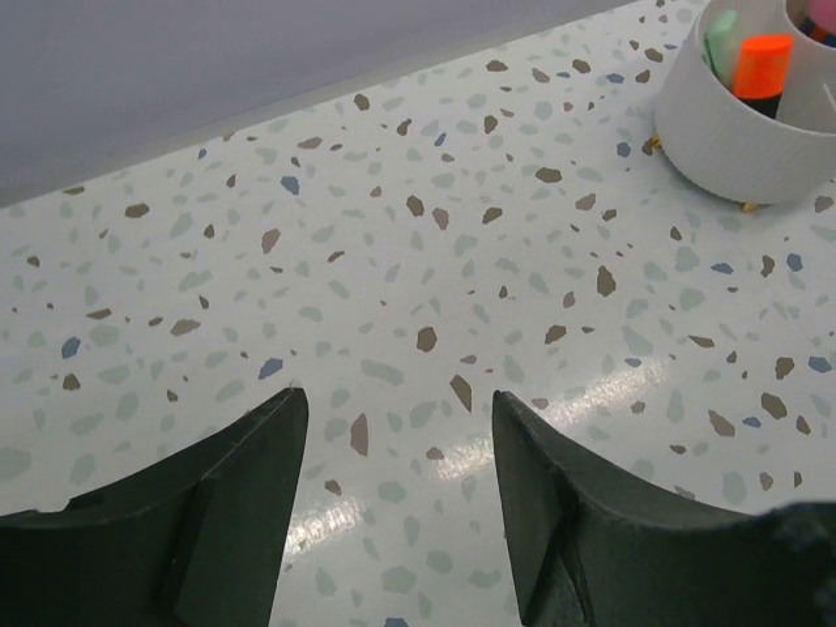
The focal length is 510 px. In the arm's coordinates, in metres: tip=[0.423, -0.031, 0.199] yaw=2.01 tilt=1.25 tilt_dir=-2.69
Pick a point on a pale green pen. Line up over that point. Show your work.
Pale green pen: pixel (724, 38)
Where the gripper would land: (417, 477)
Offset right in the picture ≈ 0.190 m
Offset up in the picture ≈ 0.245 m
Picture right, in the arm's axes = (cos(yaw), sin(yaw)) = (cos(2.01), sin(2.01)) = (-0.425, 0.905)
Picture up, in the arm's axes = (-sin(yaw), cos(yaw)) = (-0.905, -0.425)
Move = offset right · picture right + offset up · picture up = 0.190 · (-0.425, 0.905) + 0.245 · (-0.905, -0.425) = (-0.302, 0.068) m
Goal = tip + move = (0.423, -0.031) + (-0.302, 0.068) = (0.121, 0.037) m
Length of the move = √((-0.302)² + 0.068²) = 0.310 m
Already lined up (within 0.02 m)? 0.310 ≥ 0.02, so no
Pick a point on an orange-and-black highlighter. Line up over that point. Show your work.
Orange-and-black highlighter: pixel (764, 52)
Where the gripper would land: (417, 477)
Offset right in the picture ≈ 0.206 m
Offset up in the picture ≈ 0.224 m
Picture right, in the arm's axes = (cos(yaw), sin(yaw)) = (cos(2.01), sin(2.01)) = (-0.425, 0.905)
Picture up, in the arm's axes = (-sin(yaw), cos(yaw)) = (-0.905, -0.425)
Move = offset right · picture right + offset up · picture up = 0.206 · (-0.425, 0.905) + 0.224 · (-0.905, -0.425) = (-0.290, 0.091) m
Goal = tip + move = (0.423, -0.031) + (-0.290, 0.091) = (0.133, 0.060) m
Length of the move = √((-0.290)² + 0.091²) = 0.304 m
Already lined up (within 0.02 m)? 0.304 ≥ 0.02, so no
